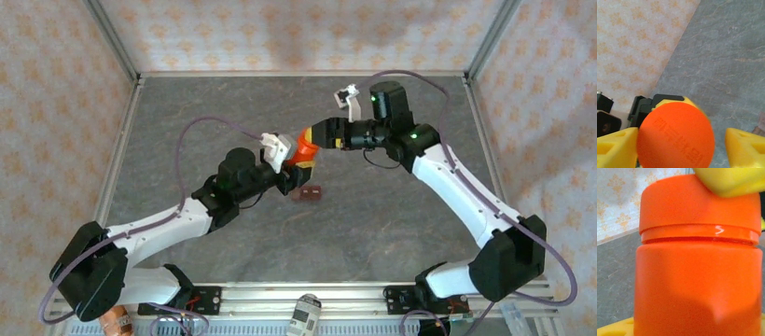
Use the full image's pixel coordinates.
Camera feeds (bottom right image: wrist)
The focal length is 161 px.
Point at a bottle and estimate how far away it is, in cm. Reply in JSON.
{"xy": [698, 284], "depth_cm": 5.1}
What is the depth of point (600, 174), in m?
0.47
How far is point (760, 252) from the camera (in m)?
0.06
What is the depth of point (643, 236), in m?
0.06
